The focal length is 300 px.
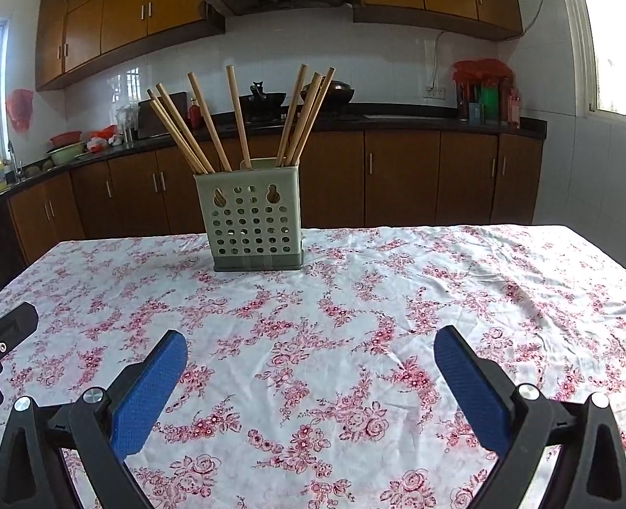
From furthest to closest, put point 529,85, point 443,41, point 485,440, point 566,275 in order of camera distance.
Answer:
point 443,41 > point 529,85 > point 566,275 > point 485,440

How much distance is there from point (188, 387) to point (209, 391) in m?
0.020

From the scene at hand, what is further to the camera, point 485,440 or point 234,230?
point 234,230

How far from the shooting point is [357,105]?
5.963ft

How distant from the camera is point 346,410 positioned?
0.211 metres

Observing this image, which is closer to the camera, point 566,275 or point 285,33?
point 566,275

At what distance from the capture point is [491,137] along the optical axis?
135.0 cm

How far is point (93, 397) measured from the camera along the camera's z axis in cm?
6.2

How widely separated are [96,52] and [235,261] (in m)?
2.115

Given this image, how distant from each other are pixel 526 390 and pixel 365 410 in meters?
0.170

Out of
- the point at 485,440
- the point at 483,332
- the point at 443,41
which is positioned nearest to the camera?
the point at 485,440

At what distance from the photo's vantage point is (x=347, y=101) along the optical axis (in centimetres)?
152.9

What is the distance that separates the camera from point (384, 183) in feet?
4.941

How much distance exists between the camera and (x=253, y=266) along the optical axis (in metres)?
0.410

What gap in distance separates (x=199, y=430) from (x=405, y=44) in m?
2.236

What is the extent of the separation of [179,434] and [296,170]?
0.989 feet

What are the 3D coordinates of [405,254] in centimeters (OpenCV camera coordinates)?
(14.0, 0.0, 43.7)

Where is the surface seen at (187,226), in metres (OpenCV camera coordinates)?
(-0.734, -0.159, 1.627)

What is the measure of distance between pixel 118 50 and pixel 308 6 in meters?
1.326

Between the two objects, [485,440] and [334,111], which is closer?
[485,440]

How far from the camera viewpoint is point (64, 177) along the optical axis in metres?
1.409

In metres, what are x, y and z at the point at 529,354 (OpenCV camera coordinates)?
(0.217, 0.102, 0.228)

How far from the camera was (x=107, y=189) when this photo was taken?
1512 millimetres
